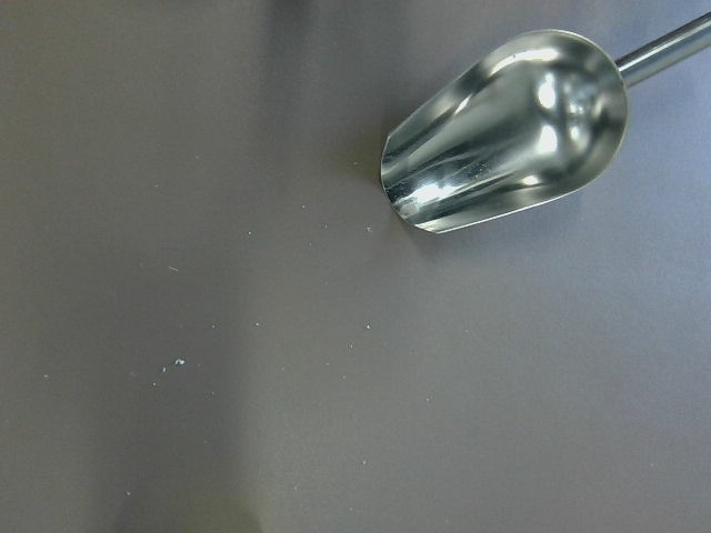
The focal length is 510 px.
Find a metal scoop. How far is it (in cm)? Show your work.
Location: (529, 124)
Endpoints: (398, 211), (658, 38)
Size in pixels = √((658 − 398)² + (211 − 38)²) = 312 px
True size ≈ 18.0 cm
Distance = focal length × true size ÷ size in pixels = 510 × 18.0 ÷ 312 = 29.4 cm
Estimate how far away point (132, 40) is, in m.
0.311
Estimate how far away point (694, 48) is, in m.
0.294
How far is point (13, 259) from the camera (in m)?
0.304
